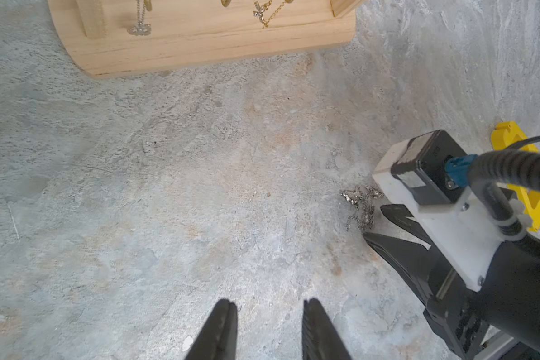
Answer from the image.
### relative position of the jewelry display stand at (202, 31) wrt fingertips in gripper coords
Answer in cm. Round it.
Left by 5 cm, up by 5 cm, forward by 18 cm.

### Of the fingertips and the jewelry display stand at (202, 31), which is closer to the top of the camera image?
The jewelry display stand at (202, 31).

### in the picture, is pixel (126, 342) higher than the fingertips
No.

